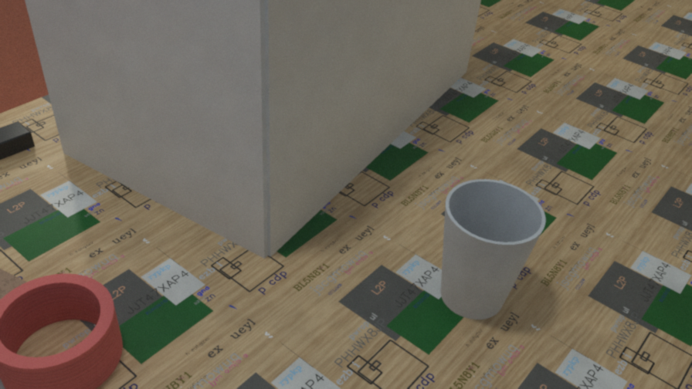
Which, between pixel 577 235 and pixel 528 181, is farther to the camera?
pixel 528 181

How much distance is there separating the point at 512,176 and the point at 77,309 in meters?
0.498

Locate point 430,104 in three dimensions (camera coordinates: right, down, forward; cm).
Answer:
(11.5, -12.2, 90.2)

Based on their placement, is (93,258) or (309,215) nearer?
(93,258)

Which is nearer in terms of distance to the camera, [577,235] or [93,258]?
[93,258]

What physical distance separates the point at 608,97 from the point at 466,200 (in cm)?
46.1

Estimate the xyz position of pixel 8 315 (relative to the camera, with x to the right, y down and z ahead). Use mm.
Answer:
(-273, 98, 537)

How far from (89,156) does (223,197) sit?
19.9 centimetres

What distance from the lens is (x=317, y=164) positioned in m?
0.673

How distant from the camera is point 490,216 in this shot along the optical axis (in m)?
0.622

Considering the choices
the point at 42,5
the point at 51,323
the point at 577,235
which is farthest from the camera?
the point at 577,235

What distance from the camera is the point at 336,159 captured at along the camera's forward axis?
70.8cm

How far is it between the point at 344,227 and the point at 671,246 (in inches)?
13.87

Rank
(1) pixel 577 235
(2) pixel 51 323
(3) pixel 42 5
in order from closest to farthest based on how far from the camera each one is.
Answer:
(2) pixel 51 323 < (3) pixel 42 5 < (1) pixel 577 235

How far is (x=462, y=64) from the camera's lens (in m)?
0.953

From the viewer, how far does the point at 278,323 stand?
59.9 centimetres

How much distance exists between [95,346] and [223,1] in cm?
28.3

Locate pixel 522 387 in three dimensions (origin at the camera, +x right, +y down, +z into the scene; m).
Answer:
(0.150, 0.164, 0.563)

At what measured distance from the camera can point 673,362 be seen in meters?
0.595

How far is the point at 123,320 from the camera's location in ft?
1.937

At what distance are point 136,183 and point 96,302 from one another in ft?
0.632

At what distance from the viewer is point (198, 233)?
0.682 meters

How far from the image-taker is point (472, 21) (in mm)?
916
